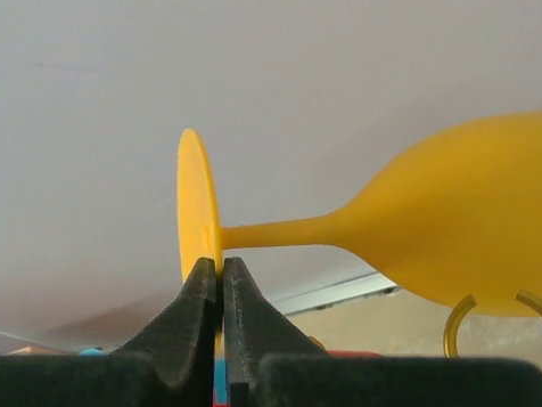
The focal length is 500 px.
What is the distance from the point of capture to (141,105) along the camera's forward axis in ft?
1.079

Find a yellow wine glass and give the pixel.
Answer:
(531, 213)

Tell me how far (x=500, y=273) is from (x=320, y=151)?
0.232 m

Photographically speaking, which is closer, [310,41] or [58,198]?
[310,41]

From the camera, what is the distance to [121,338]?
88.4 centimetres

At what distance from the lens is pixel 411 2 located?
26.8cm

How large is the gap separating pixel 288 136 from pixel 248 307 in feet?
0.897

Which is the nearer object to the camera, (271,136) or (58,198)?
(271,136)

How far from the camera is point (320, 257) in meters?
0.560

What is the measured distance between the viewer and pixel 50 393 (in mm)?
31

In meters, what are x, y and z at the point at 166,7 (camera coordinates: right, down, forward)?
(-0.056, -0.105, 0.264)

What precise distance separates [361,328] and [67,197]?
1.164 feet

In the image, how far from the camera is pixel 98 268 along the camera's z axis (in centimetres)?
58.6

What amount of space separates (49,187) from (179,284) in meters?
0.256

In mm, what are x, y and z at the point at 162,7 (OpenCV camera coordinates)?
(-59, -105, 264)

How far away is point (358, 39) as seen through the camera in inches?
11.35

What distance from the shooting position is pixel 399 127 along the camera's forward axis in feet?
1.172

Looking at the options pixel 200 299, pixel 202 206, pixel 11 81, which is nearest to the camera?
pixel 200 299
